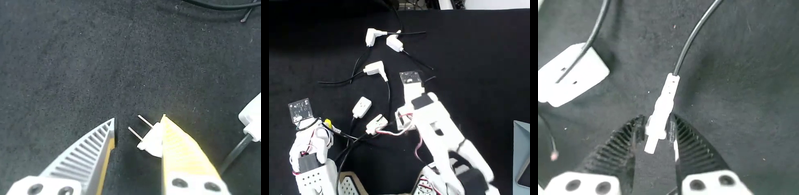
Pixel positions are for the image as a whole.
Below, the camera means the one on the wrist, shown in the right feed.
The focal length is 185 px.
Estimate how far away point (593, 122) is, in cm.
16.9
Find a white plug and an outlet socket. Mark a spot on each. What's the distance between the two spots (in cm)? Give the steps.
White plug: at (662, 106), depth: about 12.0 cm
Outlet socket: at (571, 77), depth: about 13.1 cm
Difference in the image plane: about 6.7 cm
Depth difference = 13.1 - 12.0 = 1.1 cm
Distance = sqrt(difference in the image plane^2 + depth difference^2) = sqrt(6.7^2 + 1.1^2) = 6.8 cm
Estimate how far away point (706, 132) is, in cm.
16.6
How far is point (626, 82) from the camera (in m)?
0.15
